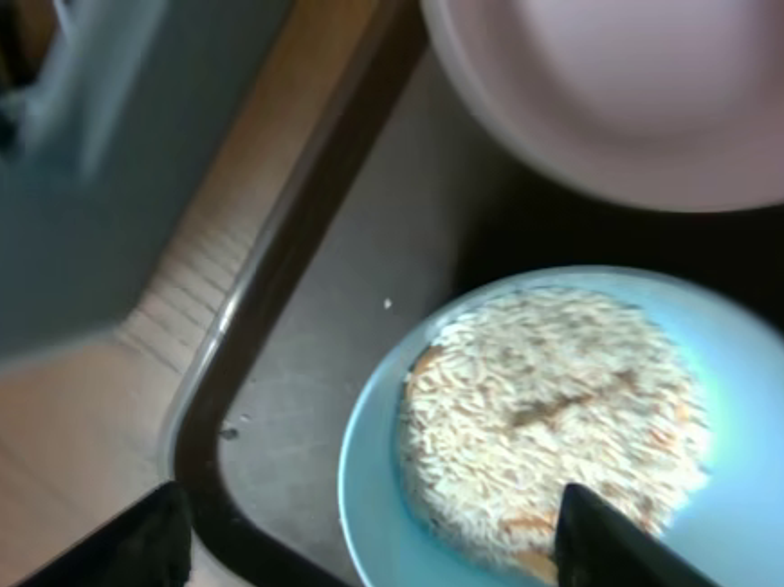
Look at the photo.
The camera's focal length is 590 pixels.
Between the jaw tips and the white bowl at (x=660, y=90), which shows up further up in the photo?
the white bowl at (x=660, y=90)
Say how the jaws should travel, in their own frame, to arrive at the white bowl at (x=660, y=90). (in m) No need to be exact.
0.08 right, 0.06 up and 0.10 forward
